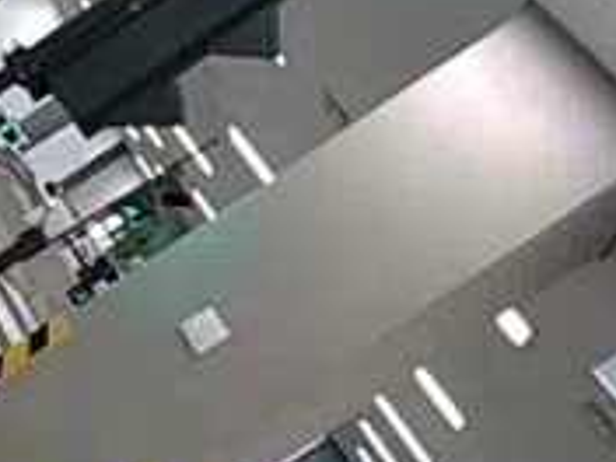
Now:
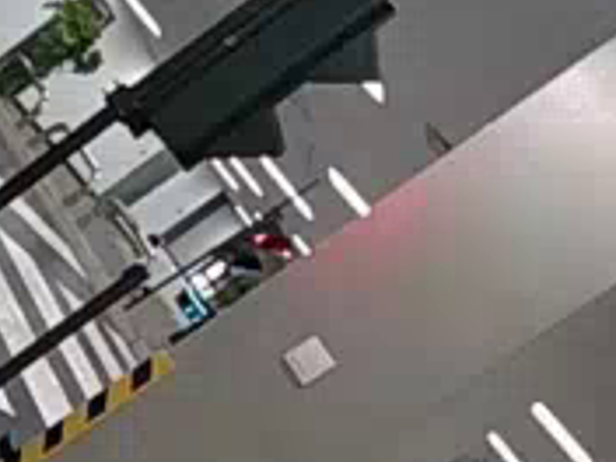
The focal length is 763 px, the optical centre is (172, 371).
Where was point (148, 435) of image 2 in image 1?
[44, 401]
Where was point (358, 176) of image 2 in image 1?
[260, 140]
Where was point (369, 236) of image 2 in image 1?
[263, 215]
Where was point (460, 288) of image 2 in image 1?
[348, 265]
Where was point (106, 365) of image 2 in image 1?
[3, 323]
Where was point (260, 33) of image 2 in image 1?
[164, 3]
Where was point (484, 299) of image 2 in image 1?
[370, 276]
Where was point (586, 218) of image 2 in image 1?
[465, 203]
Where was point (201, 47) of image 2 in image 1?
[104, 10]
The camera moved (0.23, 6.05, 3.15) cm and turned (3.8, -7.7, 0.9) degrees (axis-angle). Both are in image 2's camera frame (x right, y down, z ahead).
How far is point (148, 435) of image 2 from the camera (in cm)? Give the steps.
In image 1: (44, 401)
Lens distortion: small
Without the rotation = (44, 401) rotated by (-3.8, 7.7, -0.9) degrees = (148, 452)
Disparity in y = 452 − 435 = 17 px
Pixels from centre = 452 − 371 = 81 px
Depth = (focal length × move down − pixels from centre × move ahead) ÷ disparity = (763 × 6.05 − 81 × 3.15) ÷ 17 = (4616.15 − 255.15) ÷ 17 = 4361 ÷ 17 = 256.5 cm
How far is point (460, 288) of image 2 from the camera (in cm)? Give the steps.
In image 1: (348, 265)
Lens distortion: small
Without the rotation = (348, 265) rotated by (-3.8, 7.7, -0.9) degrees = (457, 309)
Disparity in y = 309 − 288 = 21 px
Pixels from centre = 309 − 371 = -62 px
Depth = (focal length × move down − pixels from centre × move ahead) ÷ disparity = (763 × 6.05 − (-62) × 3.15) ÷ 21 = (4616.15 − (-195.3)) ÷ 21 = 4811.45 ÷ 21 = 229.1 cm
